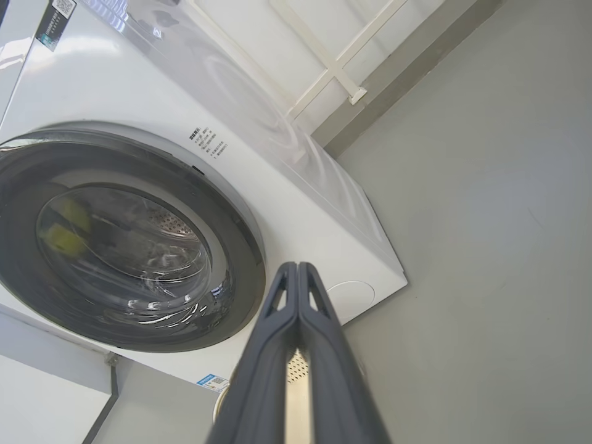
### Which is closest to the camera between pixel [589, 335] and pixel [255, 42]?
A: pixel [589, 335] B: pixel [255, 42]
A

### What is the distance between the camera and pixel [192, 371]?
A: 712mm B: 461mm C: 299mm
A

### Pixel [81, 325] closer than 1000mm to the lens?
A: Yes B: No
A

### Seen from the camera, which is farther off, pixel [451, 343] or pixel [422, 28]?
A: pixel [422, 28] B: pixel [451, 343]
A

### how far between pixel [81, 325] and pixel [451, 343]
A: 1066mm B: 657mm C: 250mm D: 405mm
B

